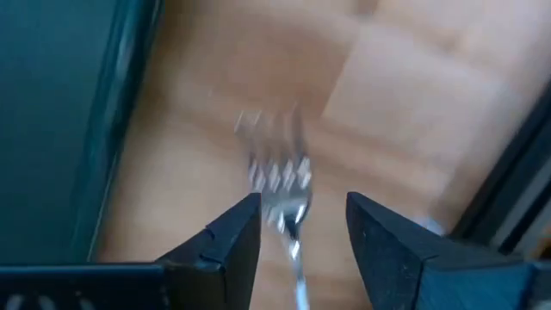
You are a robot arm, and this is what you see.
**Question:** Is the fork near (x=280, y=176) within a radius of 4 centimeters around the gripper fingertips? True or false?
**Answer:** True.

